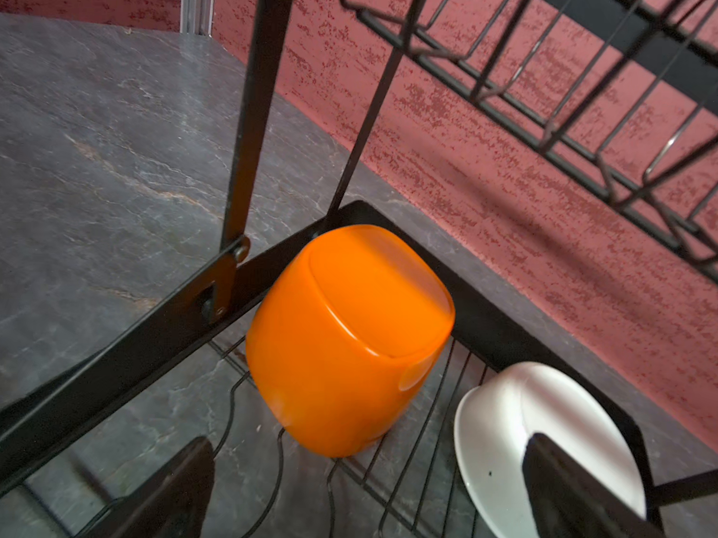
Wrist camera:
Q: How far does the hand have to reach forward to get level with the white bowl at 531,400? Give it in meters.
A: ~0.085 meters
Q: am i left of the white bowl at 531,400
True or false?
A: True
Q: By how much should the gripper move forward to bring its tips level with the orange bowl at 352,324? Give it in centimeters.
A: ~5.8 centimeters
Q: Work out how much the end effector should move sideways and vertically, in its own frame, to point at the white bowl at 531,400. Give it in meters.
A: 0.102 meters to the right; 0.068 meters down
